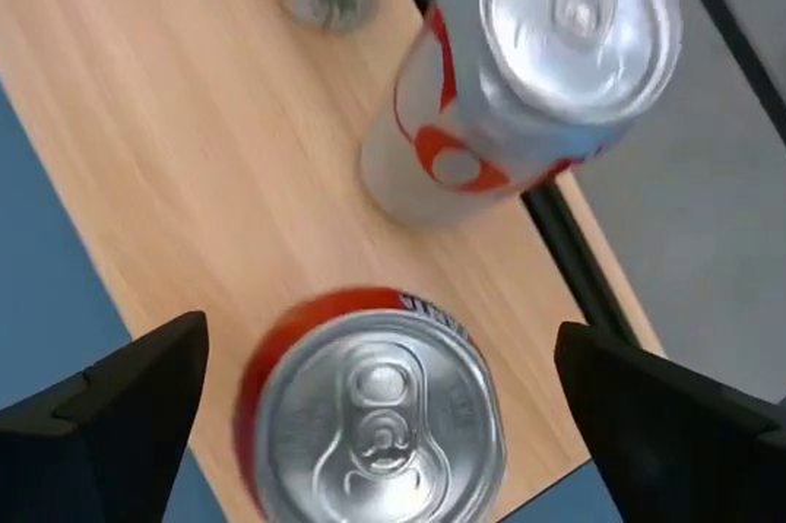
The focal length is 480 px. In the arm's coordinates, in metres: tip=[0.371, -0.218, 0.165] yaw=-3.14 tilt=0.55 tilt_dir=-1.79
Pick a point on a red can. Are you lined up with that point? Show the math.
Red can: pixel (368, 421)
Going straight down, the gripper lands at: (384, 344)
Error right in the image: about -0.004 m
Error up in the image: about -0.019 m
Image right, in the arm's axes = (cos(yaw), sin(yaw)) = (cos(-3.14), sin(-3.14)) = (-1.000, -0.002)
Image up, in the arm's axes = (-sin(yaw), cos(yaw)) = (0.002, -1.000)
Move = error right * image right + error up * image up = -0.004 * (-1.000, -0.002) + (-0.019) * (0.002, -1.000) = (0.004, 0.019) m
Goal = tip + move = (0.371, -0.218) + (0.004, 0.019) = (0.375, -0.199) m
Length of the move = sqrt(0.004^2 + 0.019^2) = 0.019 m
Lined up (within 0.02 m)? 0.019 < 0.02, so yes
